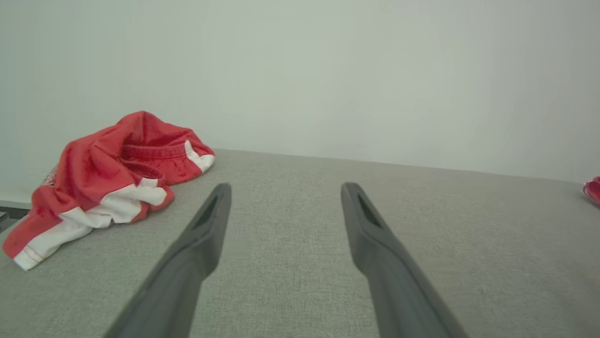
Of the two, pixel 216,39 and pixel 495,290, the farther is pixel 216,39.
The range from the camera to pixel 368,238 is 8.0 cm.
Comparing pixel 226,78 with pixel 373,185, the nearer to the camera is pixel 373,185.
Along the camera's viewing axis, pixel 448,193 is 42.9 cm out.
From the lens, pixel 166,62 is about 60.8 cm away.
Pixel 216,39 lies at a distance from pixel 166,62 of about 12.8 cm.
